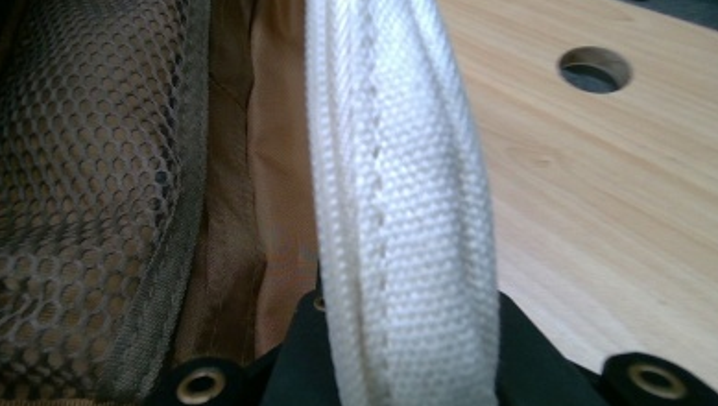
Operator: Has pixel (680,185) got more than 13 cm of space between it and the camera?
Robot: yes
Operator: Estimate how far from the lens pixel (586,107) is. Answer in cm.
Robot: 27.9 cm
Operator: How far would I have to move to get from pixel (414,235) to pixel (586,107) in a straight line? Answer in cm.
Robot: 27.3 cm
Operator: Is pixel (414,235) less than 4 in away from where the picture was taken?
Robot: yes
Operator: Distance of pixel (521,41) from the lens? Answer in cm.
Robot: 31.9 cm
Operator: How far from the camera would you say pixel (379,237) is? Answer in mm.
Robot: 61 mm
